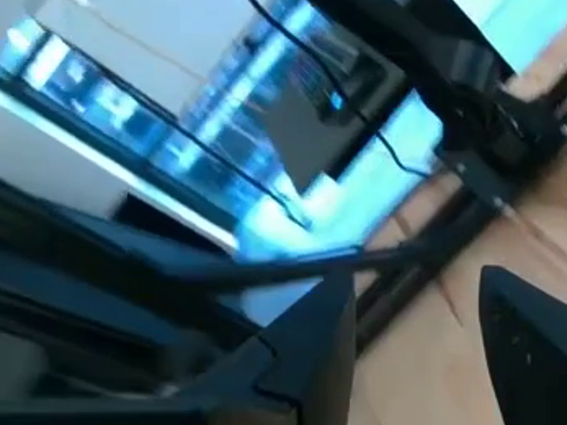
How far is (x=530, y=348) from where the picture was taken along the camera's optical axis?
0.243 feet

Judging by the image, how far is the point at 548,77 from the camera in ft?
2.08

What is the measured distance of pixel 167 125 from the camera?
3.59 m

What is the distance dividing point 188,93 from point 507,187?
3098 millimetres

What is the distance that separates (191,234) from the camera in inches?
148.20

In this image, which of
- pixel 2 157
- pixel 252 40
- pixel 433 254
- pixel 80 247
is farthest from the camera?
pixel 2 157

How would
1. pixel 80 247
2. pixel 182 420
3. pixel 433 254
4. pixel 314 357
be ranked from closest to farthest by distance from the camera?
pixel 182 420 < pixel 314 357 < pixel 80 247 < pixel 433 254

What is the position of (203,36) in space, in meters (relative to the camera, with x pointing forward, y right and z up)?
(3.287, -0.469, 1.062)

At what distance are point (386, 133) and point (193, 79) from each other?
8.922ft

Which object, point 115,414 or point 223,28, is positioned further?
point 223,28

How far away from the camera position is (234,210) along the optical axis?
388.7 cm

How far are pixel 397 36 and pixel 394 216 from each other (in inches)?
12.84

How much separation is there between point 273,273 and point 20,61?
3.41 meters

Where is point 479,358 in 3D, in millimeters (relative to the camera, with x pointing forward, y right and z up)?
(500, 192, -144)

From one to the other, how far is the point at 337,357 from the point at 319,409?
0.01 meters

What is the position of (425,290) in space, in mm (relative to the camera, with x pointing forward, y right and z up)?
(625, 172, -94)

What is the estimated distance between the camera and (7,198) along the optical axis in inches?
20.46

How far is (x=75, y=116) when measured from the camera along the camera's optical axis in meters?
3.61

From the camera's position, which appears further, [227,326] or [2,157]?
[2,157]

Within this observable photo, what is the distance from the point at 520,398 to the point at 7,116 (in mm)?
3775

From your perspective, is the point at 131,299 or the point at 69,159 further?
the point at 69,159

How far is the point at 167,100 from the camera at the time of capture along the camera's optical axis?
11.443 ft

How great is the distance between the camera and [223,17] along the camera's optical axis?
3243 mm
